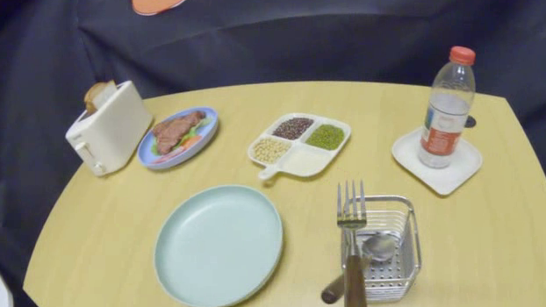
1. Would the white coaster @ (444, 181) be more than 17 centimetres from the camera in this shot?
Yep
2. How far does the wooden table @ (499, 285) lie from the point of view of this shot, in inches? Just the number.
8.6
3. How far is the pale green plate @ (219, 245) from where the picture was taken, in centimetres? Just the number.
38.6
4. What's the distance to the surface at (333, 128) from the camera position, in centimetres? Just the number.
52.4
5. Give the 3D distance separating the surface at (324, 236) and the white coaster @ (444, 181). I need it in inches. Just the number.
8.2
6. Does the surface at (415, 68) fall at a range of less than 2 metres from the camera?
Yep
